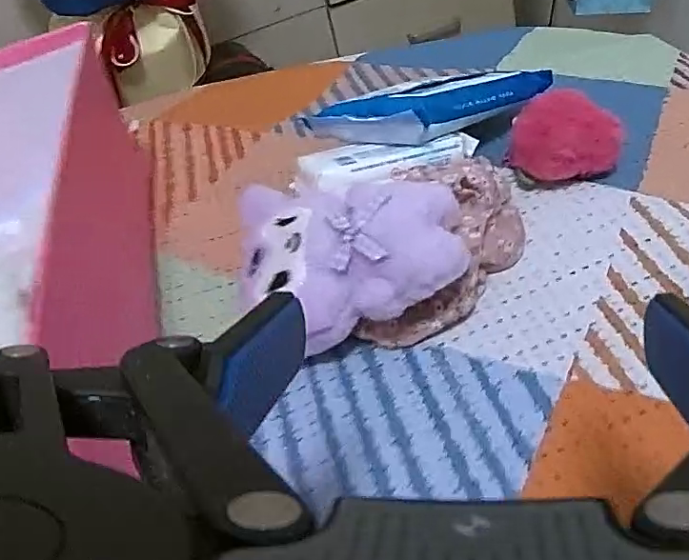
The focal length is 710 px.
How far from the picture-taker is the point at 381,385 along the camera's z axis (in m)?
0.282

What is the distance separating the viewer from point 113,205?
308 millimetres

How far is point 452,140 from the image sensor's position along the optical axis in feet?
1.122

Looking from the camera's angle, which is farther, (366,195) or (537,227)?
(537,227)

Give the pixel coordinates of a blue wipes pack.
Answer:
(434,105)

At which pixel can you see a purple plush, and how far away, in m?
(357, 248), 0.270 m

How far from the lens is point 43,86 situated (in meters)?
0.372

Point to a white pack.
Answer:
(386, 162)

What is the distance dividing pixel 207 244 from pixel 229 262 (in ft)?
0.076

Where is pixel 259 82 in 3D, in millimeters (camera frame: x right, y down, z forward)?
(-70, -154, 548)

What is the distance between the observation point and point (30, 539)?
60 mm

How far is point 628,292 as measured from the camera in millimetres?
286

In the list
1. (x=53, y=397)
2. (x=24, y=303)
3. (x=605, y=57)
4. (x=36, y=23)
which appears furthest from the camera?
(x=36, y=23)

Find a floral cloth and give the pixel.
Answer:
(481, 219)

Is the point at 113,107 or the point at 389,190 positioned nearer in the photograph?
the point at 389,190

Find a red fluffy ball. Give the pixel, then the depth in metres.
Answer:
(567, 133), 0.331 metres

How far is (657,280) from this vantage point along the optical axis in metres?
0.286

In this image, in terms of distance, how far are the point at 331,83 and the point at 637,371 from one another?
34.0 cm

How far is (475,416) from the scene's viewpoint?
0.260 meters

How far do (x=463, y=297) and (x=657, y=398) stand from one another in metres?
0.089

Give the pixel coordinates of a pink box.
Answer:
(100,200)

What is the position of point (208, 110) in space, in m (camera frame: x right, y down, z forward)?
(-0.105, -0.124, 0.519)
